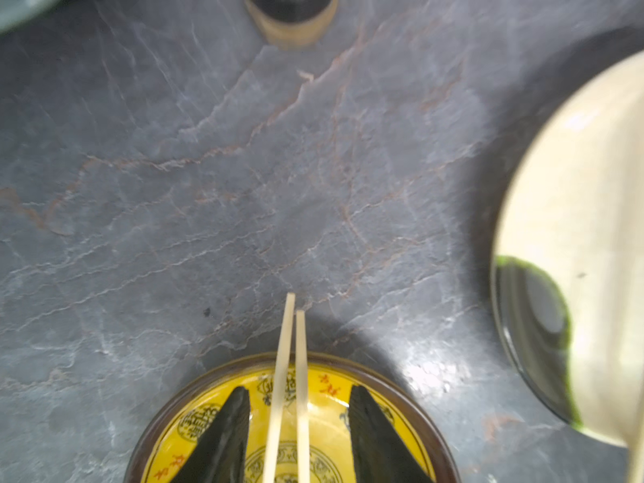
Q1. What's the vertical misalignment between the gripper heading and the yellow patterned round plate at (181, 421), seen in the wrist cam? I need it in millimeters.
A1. 32 down

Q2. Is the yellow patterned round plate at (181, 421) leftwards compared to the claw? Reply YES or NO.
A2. YES

